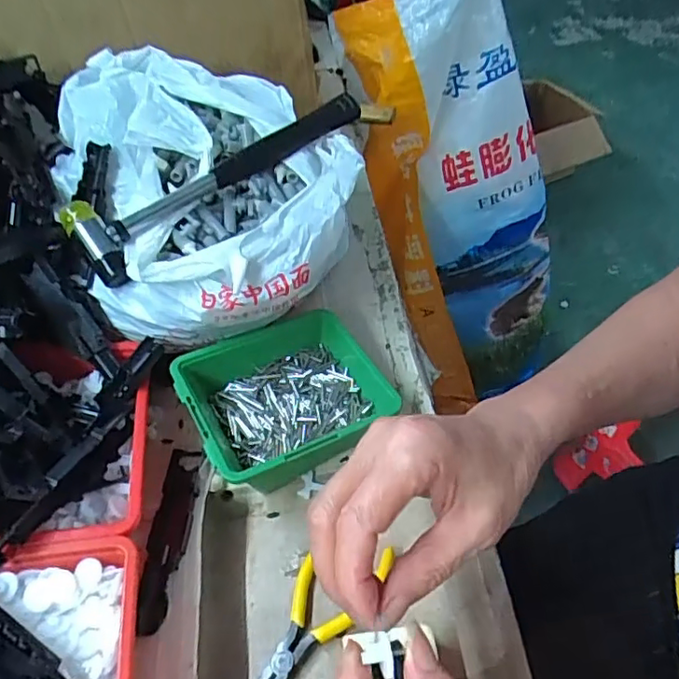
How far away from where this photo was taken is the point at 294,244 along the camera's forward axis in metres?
0.39

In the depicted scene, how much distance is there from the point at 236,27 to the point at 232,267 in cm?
37.8

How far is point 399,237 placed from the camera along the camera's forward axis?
1.03m

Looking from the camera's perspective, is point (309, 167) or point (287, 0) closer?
point (309, 167)

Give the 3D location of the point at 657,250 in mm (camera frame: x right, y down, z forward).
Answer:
(805, -226, 1496)

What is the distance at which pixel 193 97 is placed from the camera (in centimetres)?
50.7

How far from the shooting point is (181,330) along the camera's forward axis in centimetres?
40.3

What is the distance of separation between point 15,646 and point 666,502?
18.33 inches

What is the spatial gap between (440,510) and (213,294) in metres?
0.20

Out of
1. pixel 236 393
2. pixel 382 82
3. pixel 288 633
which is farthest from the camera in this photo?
pixel 382 82

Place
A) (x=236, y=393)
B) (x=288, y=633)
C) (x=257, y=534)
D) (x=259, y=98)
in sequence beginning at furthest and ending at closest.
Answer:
(x=259, y=98), (x=236, y=393), (x=257, y=534), (x=288, y=633)

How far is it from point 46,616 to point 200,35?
64.0 cm

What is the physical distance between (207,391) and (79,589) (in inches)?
6.01

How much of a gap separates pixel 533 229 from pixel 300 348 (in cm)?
58.9

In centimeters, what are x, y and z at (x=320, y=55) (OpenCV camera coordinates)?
(-2.6, -39.2, 81.5)

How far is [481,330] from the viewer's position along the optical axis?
959mm

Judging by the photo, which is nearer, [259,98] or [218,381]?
[218,381]

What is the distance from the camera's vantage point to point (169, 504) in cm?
39.9

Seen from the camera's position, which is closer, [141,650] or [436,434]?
[436,434]

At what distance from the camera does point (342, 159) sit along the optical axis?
443mm

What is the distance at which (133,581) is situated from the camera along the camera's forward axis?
321mm

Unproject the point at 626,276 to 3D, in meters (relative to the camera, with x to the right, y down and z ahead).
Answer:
(0.701, -0.154, 1.443)

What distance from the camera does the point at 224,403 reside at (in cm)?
42.3
